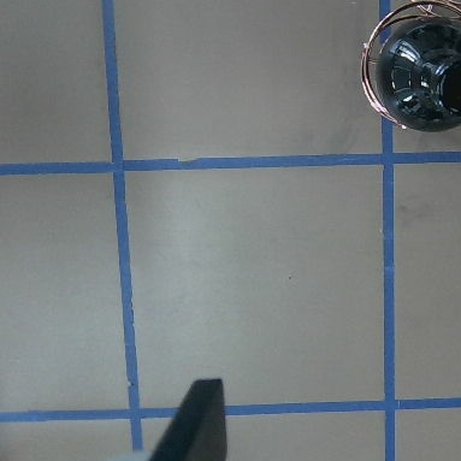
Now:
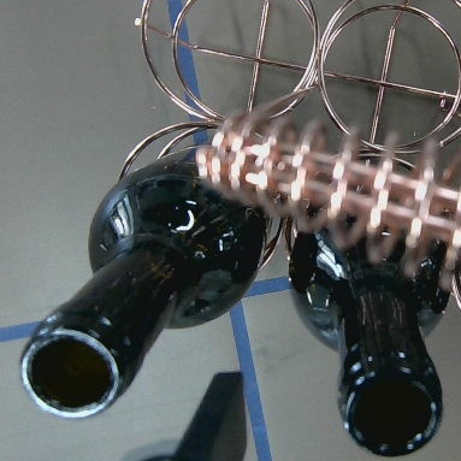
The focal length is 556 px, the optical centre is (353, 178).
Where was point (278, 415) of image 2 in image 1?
[406, 260]
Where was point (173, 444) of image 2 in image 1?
[321, 270]
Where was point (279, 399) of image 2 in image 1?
[409, 247]
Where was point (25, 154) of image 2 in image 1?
[249, 24]
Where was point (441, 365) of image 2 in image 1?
out of view
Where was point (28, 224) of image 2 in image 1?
[241, 80]
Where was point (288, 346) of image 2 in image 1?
[423, 206]
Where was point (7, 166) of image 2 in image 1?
[234, 32]
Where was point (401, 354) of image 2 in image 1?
out of view
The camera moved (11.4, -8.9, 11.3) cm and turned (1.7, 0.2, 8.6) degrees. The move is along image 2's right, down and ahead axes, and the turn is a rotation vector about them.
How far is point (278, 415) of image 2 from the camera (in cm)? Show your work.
Match in image 1: (406, 260)
Lens distortion: small
Without the rotation = (406, 260) rotated by (-1.7, -0.2, -8.6) degrees = (417, 268)
Shift in y = 268 - 415 = -147 px
Pixels from centre = 268 - 178 = 90 px
Depth = (focal length * move down - pixels from centre * move ahead) / shift = (556 * (-8.9) - 90 * 11.3) / (-147) = (-4948.4 - 1017) / (-147) = -5965.4 / (-147) = 40.6 cm
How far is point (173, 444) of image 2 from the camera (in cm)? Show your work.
Match in image 1: (321, 270)
Lens distortion: small
Without the rotation = (321, 270) rotated by (-1.7, -0.2, -8.6) degrees = (334, 291)
Shift in x = 334 - 173 = 161 px
Pixels from centre = 334 - 353 = -19 px
Depth = (focal length * move right - pixels from centre * move ahead) / shift = (556 * 11.4 - (-19) * 11.3) / 161 = (6338.4 - (-214.7)) / 161 = 6553.1 / 161 = 40.7 cm
